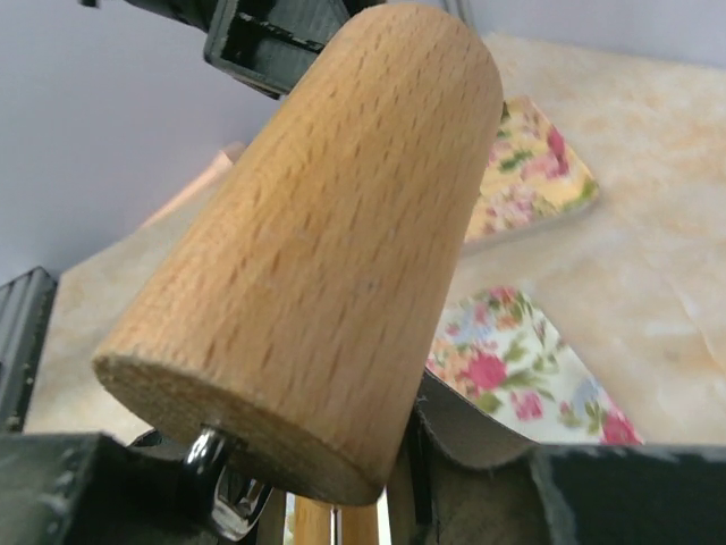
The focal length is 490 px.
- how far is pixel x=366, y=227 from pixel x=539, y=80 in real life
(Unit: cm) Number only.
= 55.6
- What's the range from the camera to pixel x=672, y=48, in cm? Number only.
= 48.3
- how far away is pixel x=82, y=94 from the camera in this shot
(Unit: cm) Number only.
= 62.1
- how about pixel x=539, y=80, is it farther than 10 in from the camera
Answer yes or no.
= Yes
